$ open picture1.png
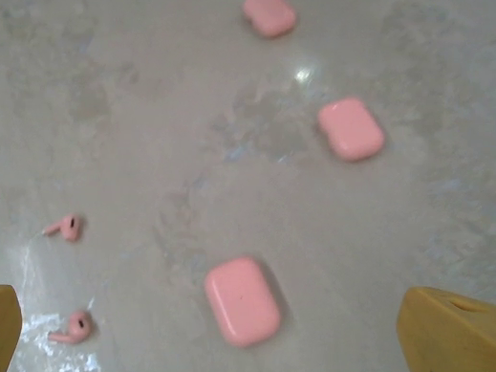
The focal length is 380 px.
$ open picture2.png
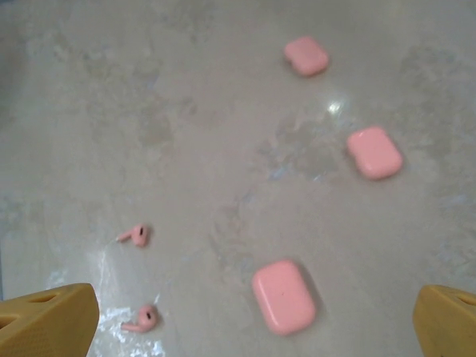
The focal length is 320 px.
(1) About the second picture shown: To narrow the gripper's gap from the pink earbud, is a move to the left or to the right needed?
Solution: left
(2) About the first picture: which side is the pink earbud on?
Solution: left
